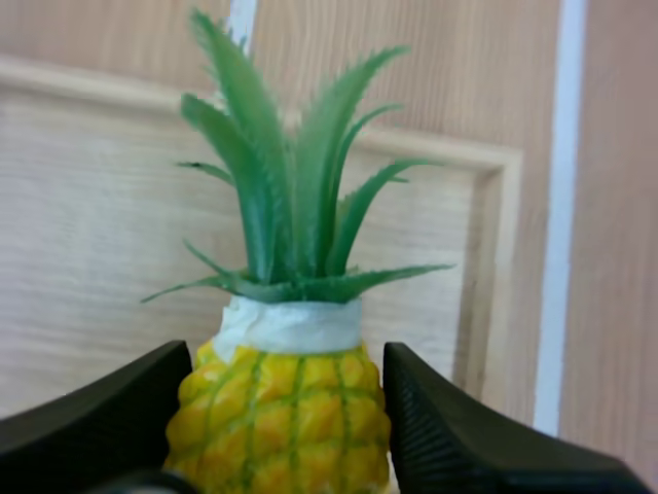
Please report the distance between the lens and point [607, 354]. Around 18.6cm.
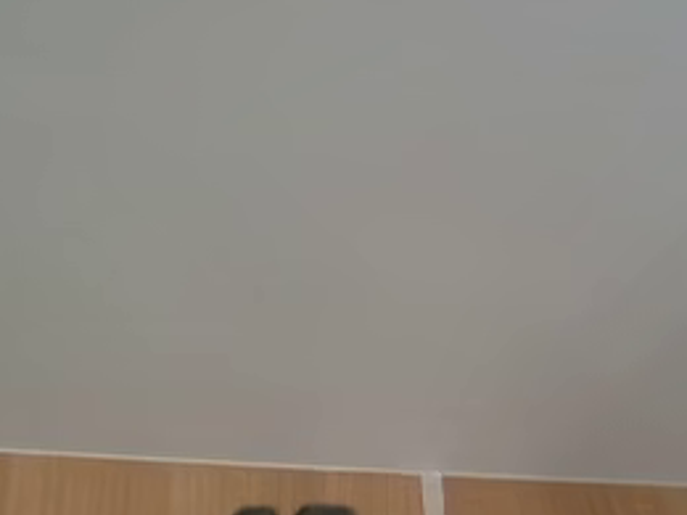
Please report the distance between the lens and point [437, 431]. Around 54.9cm.
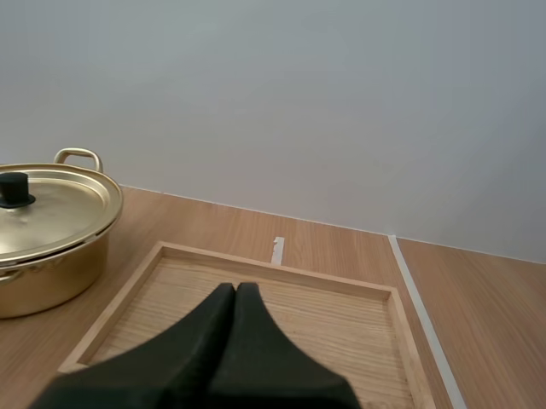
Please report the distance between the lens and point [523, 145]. Around 40.4cm.
